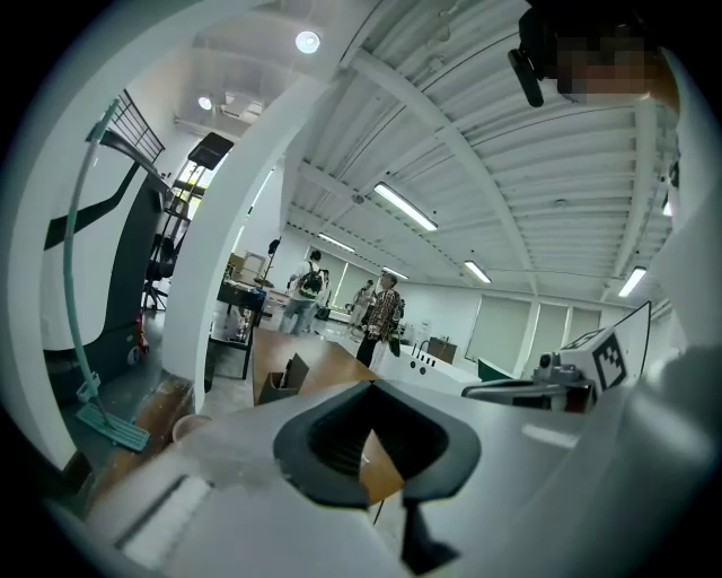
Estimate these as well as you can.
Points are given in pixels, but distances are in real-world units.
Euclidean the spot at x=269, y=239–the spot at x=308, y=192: 2.70m
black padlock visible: no
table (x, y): x=320, y=359
